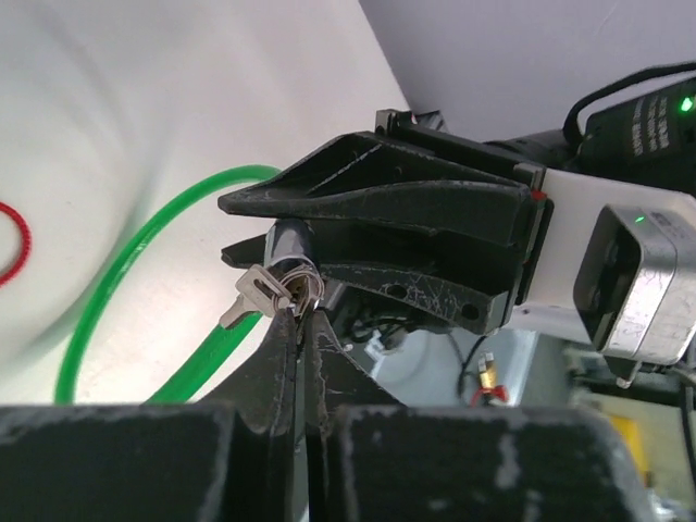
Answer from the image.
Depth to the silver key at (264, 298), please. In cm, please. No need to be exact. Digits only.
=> 15
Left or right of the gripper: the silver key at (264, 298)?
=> left
